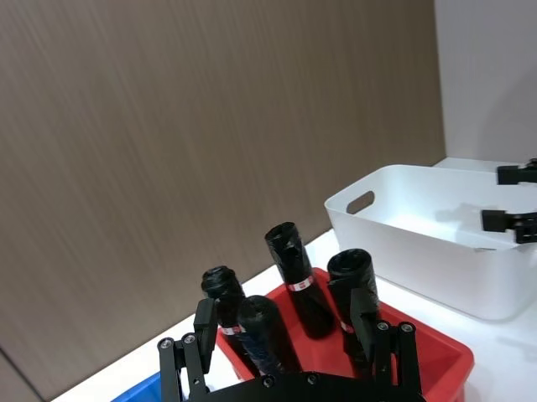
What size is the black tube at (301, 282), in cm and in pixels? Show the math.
Real span: about 16.0 cm
Endpoints: (278, 226), (323, 336)
Apparent span = sqrt((323 - 278)^2 + (336 - 226)^2) = 119 px
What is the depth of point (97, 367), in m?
0.50
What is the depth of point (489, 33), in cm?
66.4
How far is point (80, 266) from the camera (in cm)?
46.7
